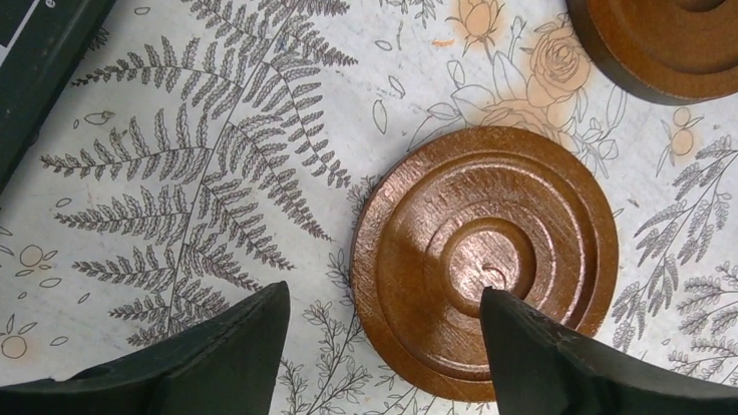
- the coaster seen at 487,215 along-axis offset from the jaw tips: 1.4 in
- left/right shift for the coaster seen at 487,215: 1.6 in to the right
